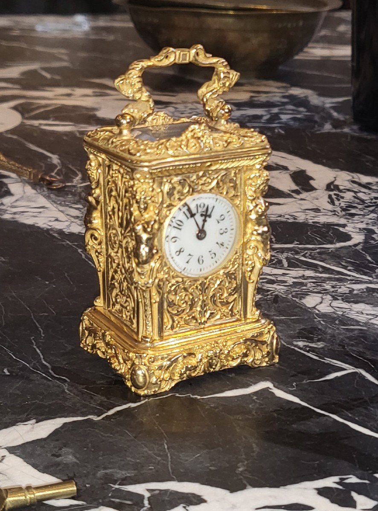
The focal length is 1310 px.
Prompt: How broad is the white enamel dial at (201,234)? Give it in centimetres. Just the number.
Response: 2.7

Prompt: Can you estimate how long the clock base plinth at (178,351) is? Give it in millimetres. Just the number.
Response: 62

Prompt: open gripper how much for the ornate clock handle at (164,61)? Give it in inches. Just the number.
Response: 1.4

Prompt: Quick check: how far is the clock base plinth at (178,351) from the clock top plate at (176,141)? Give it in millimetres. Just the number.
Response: 67

